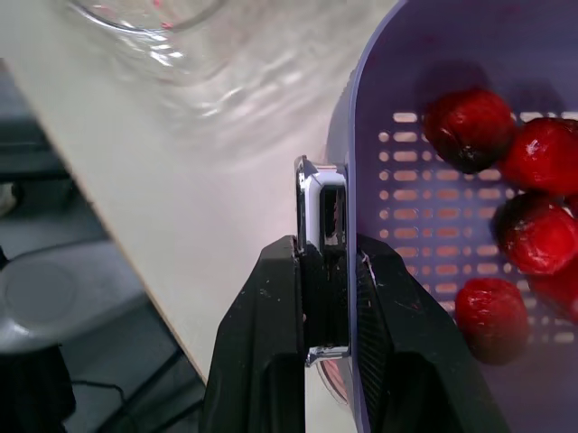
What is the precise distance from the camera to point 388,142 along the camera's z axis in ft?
0.43

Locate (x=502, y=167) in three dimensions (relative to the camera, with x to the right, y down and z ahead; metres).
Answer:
(0.082, -0.019, 0.136)

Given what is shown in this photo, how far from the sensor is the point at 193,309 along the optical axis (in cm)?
20.8

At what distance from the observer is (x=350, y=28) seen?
0.720ft

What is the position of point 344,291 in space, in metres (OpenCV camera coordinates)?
(0.012, 0.016, 0.077)

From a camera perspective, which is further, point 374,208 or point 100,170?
point 100,170

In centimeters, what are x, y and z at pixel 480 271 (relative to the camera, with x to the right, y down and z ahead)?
(7.6, 2.1, 14.0)

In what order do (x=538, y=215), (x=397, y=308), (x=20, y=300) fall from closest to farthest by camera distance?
(x=397, y=308) < (x=538, y=215) < (x=20, y=300)

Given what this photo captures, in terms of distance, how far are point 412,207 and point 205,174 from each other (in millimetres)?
124

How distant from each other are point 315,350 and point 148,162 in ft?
0.56

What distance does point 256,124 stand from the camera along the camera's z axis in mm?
215

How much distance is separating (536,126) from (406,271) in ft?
0.31

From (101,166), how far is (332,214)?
17.6 cm

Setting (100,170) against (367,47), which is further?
(100,170)

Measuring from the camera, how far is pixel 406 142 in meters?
0.13

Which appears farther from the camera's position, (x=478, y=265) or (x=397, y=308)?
(x=478, y=265)

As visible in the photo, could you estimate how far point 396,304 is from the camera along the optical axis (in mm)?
65

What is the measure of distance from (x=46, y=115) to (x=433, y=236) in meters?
0.22

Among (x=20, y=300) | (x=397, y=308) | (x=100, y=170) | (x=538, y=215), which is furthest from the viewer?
(x=20, y=300)

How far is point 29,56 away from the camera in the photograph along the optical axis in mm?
203

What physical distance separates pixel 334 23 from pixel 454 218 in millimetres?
148

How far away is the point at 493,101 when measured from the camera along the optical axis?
0.392 ft

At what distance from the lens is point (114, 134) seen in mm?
207
